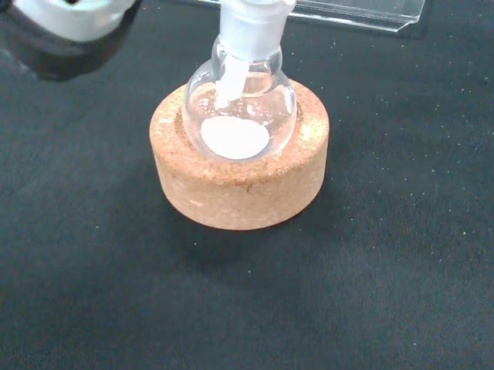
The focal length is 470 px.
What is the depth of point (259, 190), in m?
0.185
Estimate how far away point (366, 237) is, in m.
0.198
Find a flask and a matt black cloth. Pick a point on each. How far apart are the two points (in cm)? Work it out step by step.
Flask: at (239, 109), depth ≈ 19.5 cm
Matt black cloth: at (376, 280), depth ≈ 18.4 cm
Offset in the image plane ≈ 8.7 cm
Depth offset = 19.5 - 18.4 = 1.1 cm
Straight-line distance = √(offset in the image plane² + depth offset²) = √(8.7² + 1.1²) = 8.8 cm
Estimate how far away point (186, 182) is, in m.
0.189
